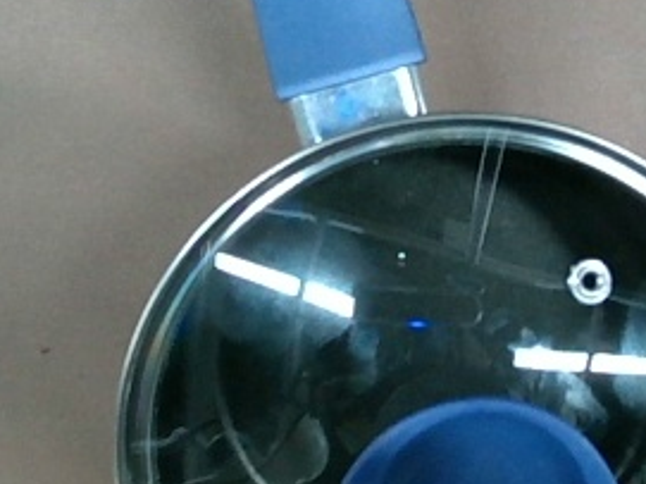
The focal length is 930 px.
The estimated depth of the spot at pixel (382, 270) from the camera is 215mm.
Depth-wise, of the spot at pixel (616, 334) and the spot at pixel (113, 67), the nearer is the spot at pixel (616, 334).
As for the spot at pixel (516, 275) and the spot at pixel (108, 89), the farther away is the spot at pixel (108, 89).
